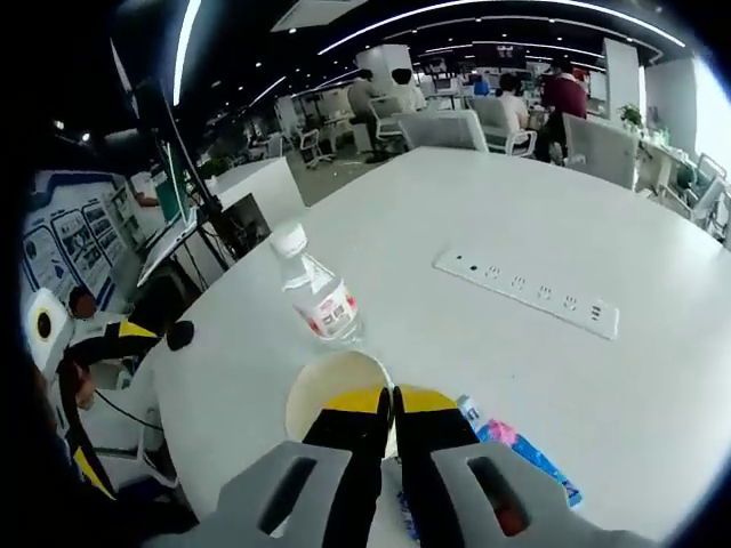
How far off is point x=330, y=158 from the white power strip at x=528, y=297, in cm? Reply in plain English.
Point x=330, y=158 lies at a distance from the white power strip at x=528, y=297 of about 436.0 centimeters.

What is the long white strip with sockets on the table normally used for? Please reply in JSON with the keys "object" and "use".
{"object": "power strip", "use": "supplying electricity to several plugged-in devices"}

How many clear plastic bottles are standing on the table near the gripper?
There is one clear plastic bottle.

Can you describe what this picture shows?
A gripper reaches over a white table holding a clear bottle, a pale round container, a blue tube-like item and a white strip of sockets, with people working in an office behind.

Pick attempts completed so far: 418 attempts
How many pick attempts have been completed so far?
So far, 418 pick attempts have been completed.

